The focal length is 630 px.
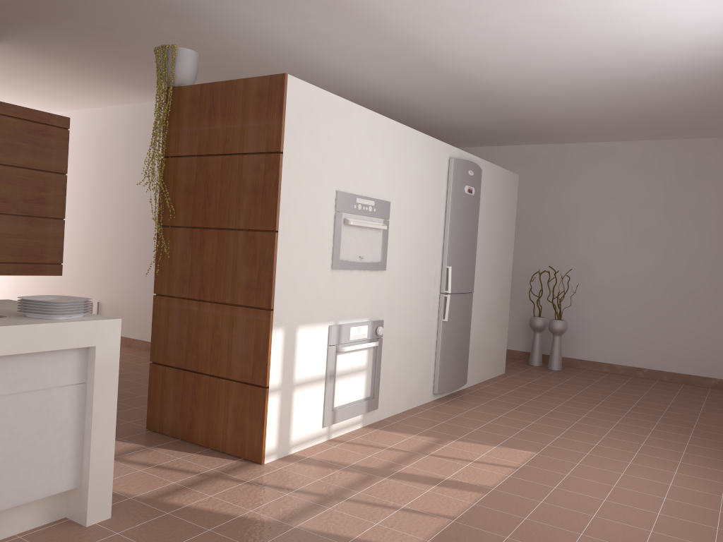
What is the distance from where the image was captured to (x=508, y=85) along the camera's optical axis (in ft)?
16.0

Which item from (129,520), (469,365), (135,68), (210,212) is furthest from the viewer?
(469,365)

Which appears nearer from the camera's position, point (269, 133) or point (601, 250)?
point (269, 133)

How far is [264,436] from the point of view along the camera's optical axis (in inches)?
126

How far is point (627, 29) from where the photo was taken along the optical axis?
3.59 m

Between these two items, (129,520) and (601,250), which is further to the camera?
(601,250)

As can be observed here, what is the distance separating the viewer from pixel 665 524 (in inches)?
110

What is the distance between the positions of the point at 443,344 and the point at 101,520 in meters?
2.99

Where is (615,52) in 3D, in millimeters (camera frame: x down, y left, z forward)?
(-1393, -1618, 3992)

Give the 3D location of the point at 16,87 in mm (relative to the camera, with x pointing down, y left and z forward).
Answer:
(-1769, 3330, 6045)

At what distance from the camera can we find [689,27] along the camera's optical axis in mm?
3514

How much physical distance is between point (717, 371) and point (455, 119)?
11.9 feet

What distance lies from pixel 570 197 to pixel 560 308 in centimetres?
128

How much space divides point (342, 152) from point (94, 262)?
4.21 m

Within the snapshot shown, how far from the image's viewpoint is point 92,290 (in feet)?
22.2

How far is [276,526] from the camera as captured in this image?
251 cm

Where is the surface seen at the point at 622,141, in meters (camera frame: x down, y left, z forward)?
(-1.39, -2.80, 6.73)

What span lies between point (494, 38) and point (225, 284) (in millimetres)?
2229

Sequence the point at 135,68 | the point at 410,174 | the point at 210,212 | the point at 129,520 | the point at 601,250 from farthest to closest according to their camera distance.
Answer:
the point at 601,250 > the point at 135,68 > the point at 410,174 > the point at 210,212 > the point at 129,520

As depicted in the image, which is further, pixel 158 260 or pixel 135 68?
pixel 135 68

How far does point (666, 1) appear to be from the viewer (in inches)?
125

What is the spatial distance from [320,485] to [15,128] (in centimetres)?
333

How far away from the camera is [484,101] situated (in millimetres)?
5439
